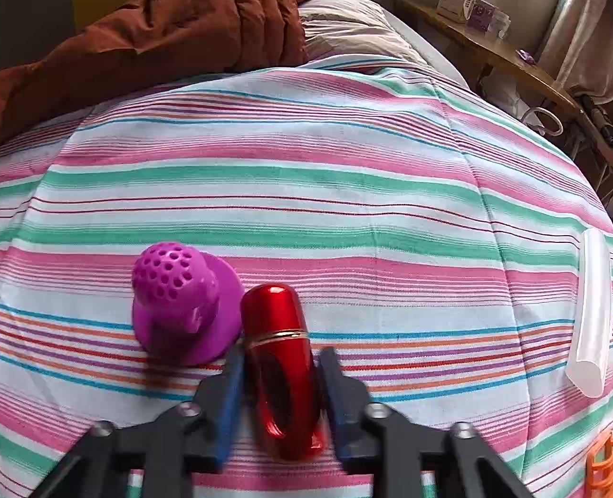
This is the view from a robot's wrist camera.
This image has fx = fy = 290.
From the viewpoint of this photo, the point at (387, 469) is 5.1 centimeters away.
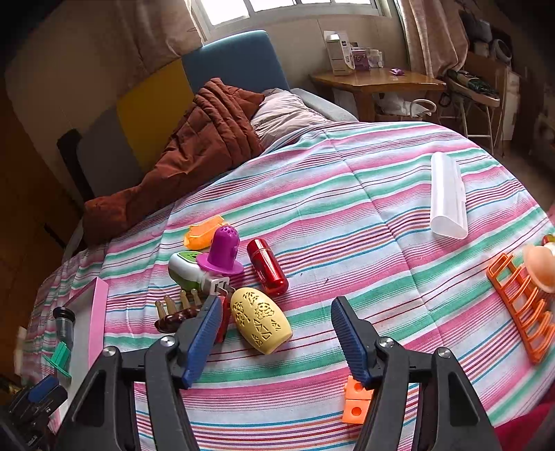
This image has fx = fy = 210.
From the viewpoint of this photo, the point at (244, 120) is 43.5 centimeters away.
